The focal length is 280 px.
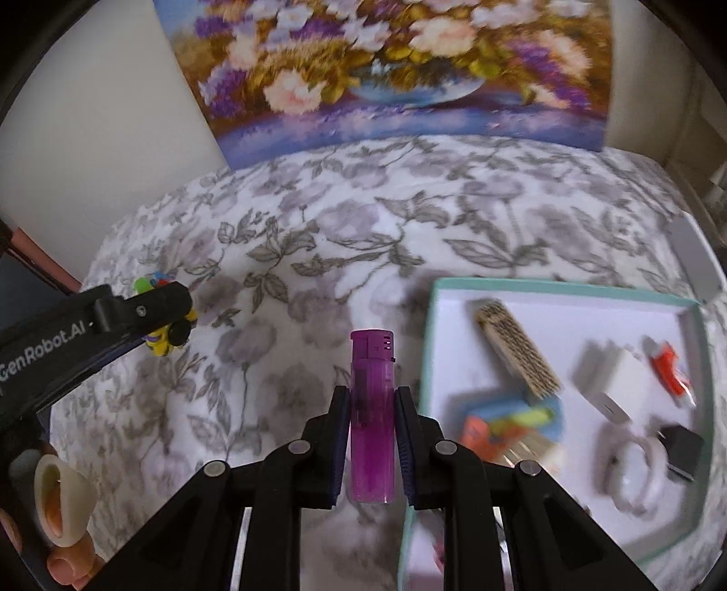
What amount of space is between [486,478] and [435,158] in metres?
0.319

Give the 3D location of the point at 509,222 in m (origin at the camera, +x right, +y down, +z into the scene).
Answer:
(0.132, -0.092, 0.227)

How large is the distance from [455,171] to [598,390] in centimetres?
25.3

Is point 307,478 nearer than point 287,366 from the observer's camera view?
Yes

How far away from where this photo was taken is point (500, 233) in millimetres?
224

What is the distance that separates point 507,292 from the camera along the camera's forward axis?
0.185 meters

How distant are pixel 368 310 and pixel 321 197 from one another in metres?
0.155

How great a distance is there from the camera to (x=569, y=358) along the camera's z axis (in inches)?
6.64

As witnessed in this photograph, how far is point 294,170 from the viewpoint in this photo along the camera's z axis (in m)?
0.324

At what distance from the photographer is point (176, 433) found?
0.694ft

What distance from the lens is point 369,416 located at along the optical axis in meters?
0.114

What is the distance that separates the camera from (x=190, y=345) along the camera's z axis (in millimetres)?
247

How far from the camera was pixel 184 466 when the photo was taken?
197 mm

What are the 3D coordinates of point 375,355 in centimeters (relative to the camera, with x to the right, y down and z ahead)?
(0.3, 1.5, 12.0)

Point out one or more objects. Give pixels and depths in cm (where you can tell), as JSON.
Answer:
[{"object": "shallow teal-rimmed tray", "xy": [536, 287], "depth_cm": 17.4}, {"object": "white block", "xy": [609, 378]}, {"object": "translucent purple lighter", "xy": [371, 409], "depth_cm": 11.5}, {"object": "floral painting", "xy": [400, 68]}]

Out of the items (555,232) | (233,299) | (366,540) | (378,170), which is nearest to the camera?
(366,540)

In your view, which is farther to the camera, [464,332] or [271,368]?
[271,368]

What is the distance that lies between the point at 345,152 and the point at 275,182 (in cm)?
10.0
